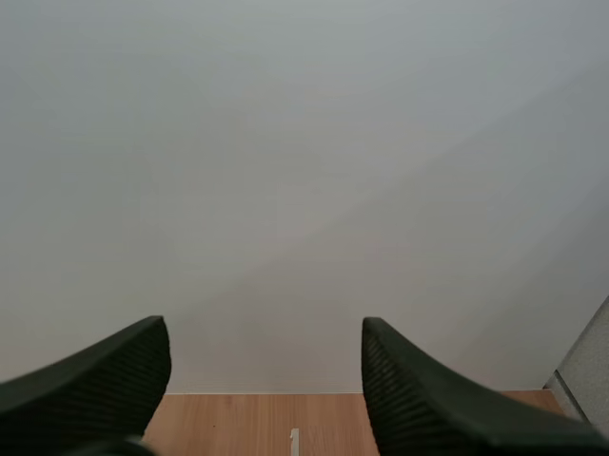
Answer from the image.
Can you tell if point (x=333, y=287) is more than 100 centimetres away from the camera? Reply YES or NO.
NO.

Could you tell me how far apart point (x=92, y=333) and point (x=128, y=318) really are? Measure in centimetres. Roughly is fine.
~7 centimetres

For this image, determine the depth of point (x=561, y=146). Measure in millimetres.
Maybe 355 millimetres.

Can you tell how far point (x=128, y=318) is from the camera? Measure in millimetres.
501 millimetres or so.

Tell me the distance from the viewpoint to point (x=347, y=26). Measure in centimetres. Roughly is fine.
Depth: 29 centimetres.

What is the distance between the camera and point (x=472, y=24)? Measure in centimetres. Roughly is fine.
Around 29 centimetres.

